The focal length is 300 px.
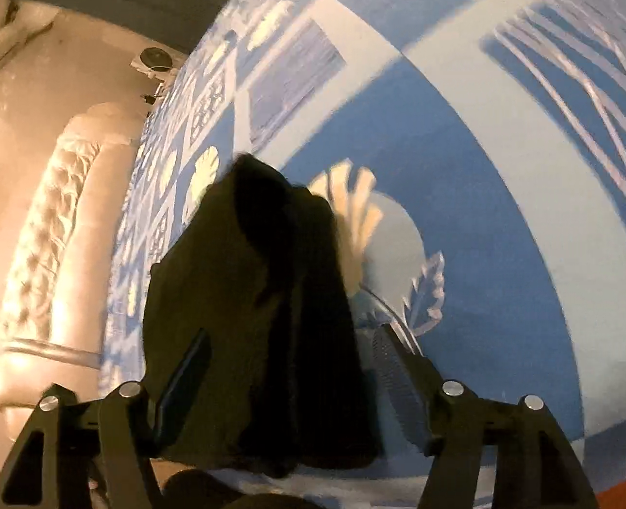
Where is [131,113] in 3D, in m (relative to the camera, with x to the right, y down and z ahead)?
(-1.173, -0.929, 1.534)

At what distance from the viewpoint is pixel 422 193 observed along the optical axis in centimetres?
14.6

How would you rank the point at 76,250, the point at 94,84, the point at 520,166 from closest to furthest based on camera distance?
the point at 520,166 < the point at 76,250 < the point at 94,84

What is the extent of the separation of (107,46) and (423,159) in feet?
11.170

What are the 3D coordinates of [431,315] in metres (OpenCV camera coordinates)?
(0.055, 0.028, 0.128)

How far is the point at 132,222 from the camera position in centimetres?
98.0

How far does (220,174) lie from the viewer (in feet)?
1.199

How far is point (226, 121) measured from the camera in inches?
16.41

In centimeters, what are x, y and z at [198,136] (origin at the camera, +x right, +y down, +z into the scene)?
(-21.8, -22.9, 51.7)

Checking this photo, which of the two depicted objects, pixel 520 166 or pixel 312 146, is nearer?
pixel 520 166

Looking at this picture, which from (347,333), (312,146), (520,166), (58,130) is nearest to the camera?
(520,166)

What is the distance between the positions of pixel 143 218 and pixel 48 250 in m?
0.757

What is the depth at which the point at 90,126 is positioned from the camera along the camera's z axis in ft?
4.356

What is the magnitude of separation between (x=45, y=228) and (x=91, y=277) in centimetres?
40.5

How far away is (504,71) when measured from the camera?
0.113m

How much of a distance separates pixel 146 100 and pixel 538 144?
226.4cm

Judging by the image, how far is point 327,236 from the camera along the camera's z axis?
0.172m

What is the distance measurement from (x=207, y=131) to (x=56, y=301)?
42.70 inches

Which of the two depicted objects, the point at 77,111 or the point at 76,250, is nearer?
the point at 76,250

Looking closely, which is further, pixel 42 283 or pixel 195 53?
pixel 195 53

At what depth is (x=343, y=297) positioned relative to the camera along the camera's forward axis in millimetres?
158

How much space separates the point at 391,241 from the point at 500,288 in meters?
0.065

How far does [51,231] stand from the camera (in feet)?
3.383
